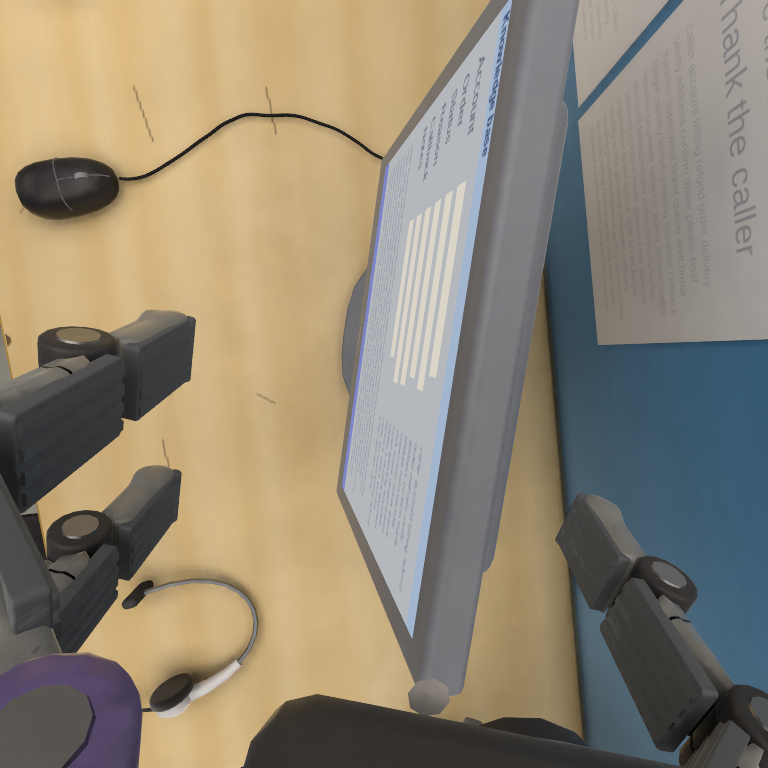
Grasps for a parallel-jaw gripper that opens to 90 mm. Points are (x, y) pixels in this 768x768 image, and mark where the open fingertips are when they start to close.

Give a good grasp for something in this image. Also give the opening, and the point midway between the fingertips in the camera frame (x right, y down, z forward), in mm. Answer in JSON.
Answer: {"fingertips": [[209, 666], [213, 695]], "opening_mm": 40, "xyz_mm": [-219, 377, 583]}

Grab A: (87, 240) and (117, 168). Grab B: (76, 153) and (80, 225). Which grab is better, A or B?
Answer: B

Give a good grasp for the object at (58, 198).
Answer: [[63, 154], [82, 224]]

